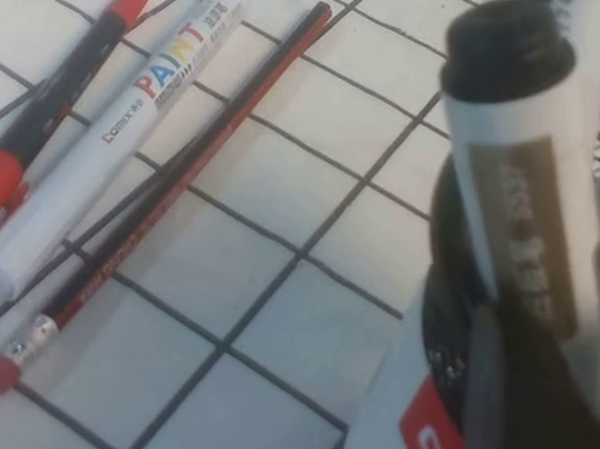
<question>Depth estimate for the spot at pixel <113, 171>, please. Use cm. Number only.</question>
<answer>26.0</answer>
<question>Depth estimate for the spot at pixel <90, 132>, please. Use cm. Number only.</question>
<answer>26.2</answer>
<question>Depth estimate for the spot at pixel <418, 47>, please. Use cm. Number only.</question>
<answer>34.4</answer>
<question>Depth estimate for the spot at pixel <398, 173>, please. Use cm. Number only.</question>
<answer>29.5</answer>
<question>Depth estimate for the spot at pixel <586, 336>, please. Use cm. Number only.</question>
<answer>12.8</answer>
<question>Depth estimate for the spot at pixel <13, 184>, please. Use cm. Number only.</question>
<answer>24.5</answer>
